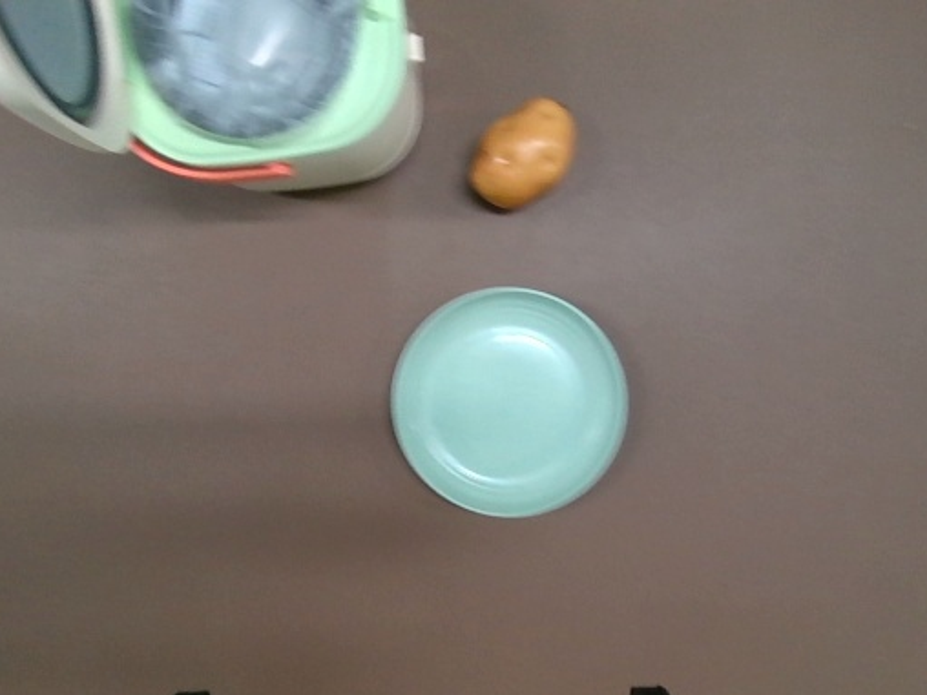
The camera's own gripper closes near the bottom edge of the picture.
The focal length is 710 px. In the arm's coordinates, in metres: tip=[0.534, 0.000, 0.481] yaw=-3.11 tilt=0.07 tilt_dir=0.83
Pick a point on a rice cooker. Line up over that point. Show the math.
Rice cooker: pixel (274, 101)
Going straight down, the gripper lands at: (492, 401)
Offset right in the image ≈ -0.126 m
Offset up in the image ≈ 0.211 m
Image right, in the arm's axes = (cos(yaw), sin(yaw)) = (cos(-3.11), sin(-3.11)) = (-1.000, -0.032)
Image up, in the arm's axes = (-sin(yaw), cos(yaw)) = (0.032, -1.000)
Move = offset right · image right + offset up · image up = -0.126 · (-1.000, -0.032) + 0.211 · (0.032, -1.000) = (0.133, -0.207) m
Target = tip + move = (0.534, 0.000) + (0.133, -0.207) = (0.667, -0.207) m
Length of the move = √(0.133² + (-0.207)²) = 0.246 m
Already lined up (within 0.02 m)? 0.246 ≥ 0.02, so no
